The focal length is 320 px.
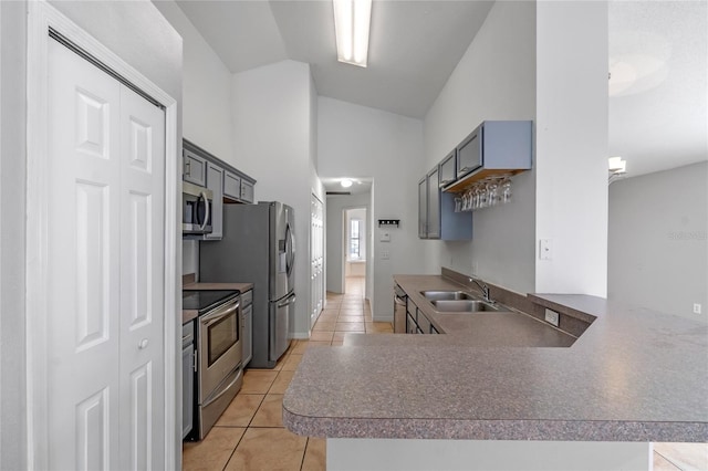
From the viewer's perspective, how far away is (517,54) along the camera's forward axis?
2250 millimetres

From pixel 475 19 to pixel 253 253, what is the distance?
3.08m

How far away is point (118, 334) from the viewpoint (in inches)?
50.7

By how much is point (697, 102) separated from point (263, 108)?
4861 mm

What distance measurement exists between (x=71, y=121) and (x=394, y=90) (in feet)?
13.7

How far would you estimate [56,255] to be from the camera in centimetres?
104

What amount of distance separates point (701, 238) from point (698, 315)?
1276mm

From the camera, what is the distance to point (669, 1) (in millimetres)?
2090

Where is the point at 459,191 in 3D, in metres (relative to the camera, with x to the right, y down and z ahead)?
(1.04, -0.43, 3.14)

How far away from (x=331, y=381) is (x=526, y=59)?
7.77 ft

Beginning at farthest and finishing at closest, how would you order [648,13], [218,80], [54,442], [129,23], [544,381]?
[218,80]
[648,13]
[129,23]
[54,442]
[544,381]

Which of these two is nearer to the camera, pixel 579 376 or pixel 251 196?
pixel 579 376

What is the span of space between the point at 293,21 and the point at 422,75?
64.7 inches

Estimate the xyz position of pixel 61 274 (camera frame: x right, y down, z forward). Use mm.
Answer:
(-977, 131, 1060)

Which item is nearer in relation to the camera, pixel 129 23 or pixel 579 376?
pixel 579 376

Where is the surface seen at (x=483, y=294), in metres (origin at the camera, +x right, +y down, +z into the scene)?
(1.10, 0.50, 2.68)

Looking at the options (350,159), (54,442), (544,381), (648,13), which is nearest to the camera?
(544,381)

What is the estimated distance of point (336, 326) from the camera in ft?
16.7

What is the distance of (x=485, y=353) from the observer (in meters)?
1.01

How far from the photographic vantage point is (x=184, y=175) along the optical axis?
2.47 meters

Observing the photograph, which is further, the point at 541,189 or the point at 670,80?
the point at 670,80

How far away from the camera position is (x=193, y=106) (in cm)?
328

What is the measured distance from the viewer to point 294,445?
2.17 meters
